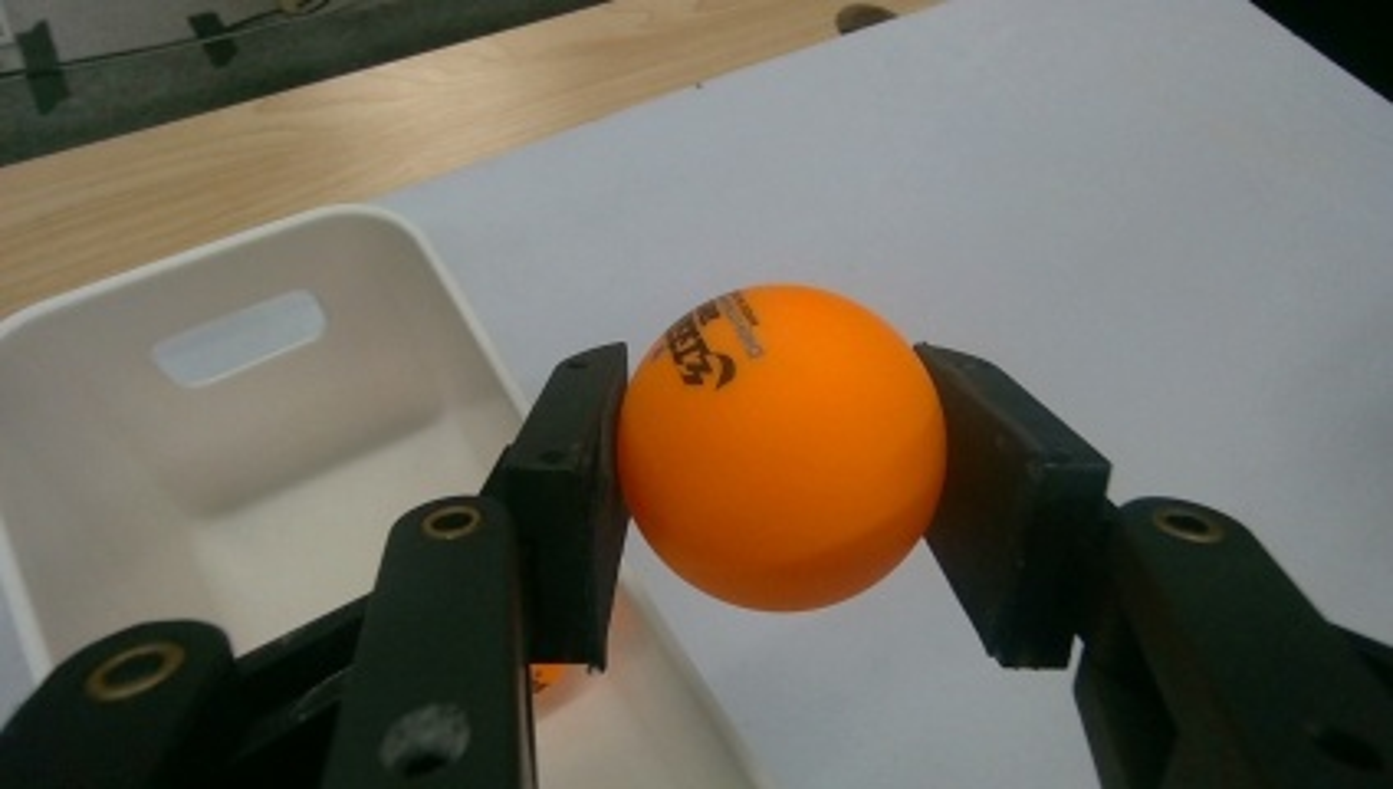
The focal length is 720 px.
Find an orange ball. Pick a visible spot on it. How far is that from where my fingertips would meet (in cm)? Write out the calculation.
Where the fingertips would meet: pixel (760, 407), depth ≈ 11.2 cm
Orange ball: pixel (780, 415), depth ≈ 8.0 cm
Forward = object depth − fingertip depth = 8.0 − 11.2 = -3.2 cm
Right of the fingertips ≈ -0.1 cm
Down from the fingertips ≈ 0.0 cm
Total distance = √(forward² + right² + down²) = √((-3.2)² + (-0.1)² + 0.0²) = 3.2 cm
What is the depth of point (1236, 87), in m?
0.423
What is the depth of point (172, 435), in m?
0.198
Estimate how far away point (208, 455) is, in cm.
21.0
